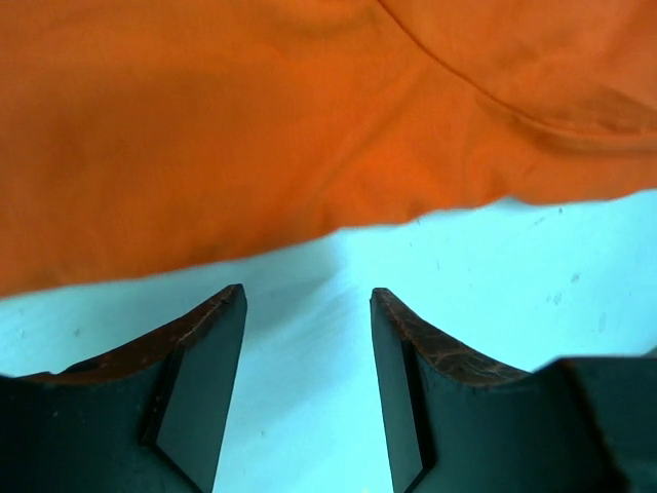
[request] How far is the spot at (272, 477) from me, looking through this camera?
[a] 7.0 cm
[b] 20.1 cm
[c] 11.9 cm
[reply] b
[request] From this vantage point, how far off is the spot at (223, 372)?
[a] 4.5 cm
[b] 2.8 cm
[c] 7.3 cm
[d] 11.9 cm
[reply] d
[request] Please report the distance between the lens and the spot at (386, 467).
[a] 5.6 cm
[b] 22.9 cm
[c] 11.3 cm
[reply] b
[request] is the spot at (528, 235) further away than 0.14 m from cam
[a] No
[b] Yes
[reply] b
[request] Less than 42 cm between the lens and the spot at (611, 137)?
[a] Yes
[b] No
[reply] a
